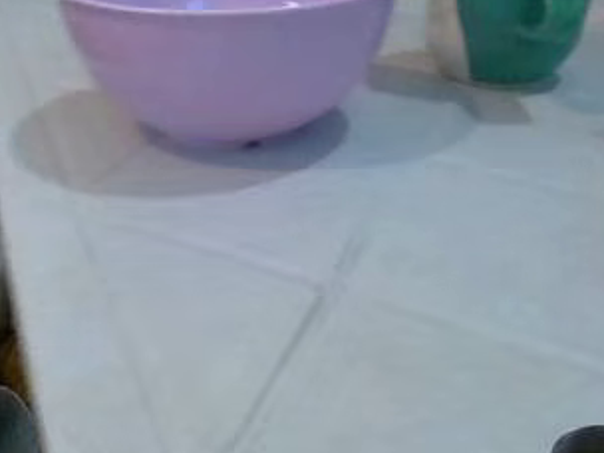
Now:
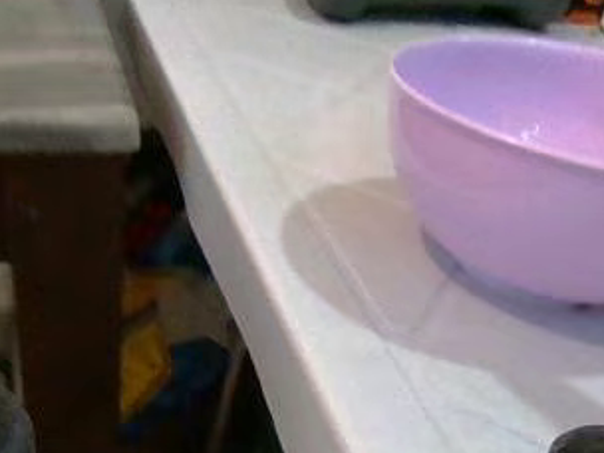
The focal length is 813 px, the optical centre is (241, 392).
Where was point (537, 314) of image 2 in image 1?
[213, 156]
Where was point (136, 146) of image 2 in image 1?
out of view
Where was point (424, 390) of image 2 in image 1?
[93, 218]
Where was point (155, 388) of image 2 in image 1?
hidden
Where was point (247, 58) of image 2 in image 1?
[39, 8]
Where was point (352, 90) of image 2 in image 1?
hidden
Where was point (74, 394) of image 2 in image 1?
out of view
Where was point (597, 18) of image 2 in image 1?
out of view
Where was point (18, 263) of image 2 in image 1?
out of view
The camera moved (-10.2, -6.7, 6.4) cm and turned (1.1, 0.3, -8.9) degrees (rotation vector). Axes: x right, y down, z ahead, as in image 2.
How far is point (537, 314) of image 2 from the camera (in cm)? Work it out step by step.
In image 1: (213, 156)
Lens distortion: small
With the camera's turn undone = (213, 156) rotated by (-1.1, -0.3, 8.9) degrees = (244, 171)
Disparity in x = 244 - 537 = -293 px
Pixels from centre = 244 - 241 = 3 px
Depth = (focal length * move right - pixels from centre * move ahead) / disparity = (813 * (-10.2) - 3 * 6.4) / (-293) = (-8292.6 - 19.2) / (-293) = -8311.8 / (-293) = 28.4 cm
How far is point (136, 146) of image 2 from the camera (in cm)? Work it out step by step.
In image 1: out of view, so can't triangulate
Estimated depth ≈ 38.9 cm
